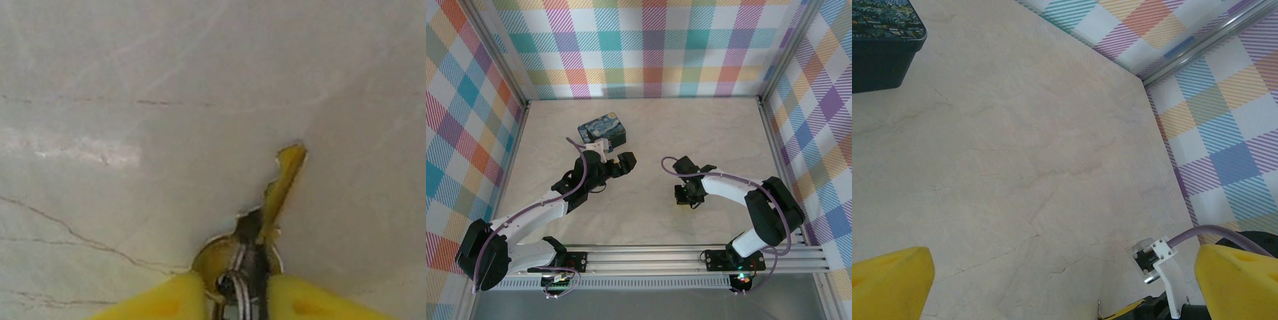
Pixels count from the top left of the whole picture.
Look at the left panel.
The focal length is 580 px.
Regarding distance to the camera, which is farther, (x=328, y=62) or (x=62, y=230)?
(x=62, y=230)

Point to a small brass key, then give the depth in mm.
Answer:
[281,177], 85 mm

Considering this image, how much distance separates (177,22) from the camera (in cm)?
7.8

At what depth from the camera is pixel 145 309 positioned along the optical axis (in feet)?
0.271

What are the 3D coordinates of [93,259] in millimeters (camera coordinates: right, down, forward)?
(-20, 16, 99)

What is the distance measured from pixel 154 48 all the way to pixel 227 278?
38 millimetres

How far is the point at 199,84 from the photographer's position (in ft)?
0.267

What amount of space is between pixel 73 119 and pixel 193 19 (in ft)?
0.081

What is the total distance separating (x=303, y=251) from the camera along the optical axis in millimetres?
91

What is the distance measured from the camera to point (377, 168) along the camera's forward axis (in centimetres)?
8.3

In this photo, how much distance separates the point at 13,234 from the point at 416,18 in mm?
72

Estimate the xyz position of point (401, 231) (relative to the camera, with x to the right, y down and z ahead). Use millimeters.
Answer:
(28, 11, 87)

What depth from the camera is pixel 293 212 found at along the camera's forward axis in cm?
8.8

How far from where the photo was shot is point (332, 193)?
0.086 metres

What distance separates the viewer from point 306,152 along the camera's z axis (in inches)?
3.28
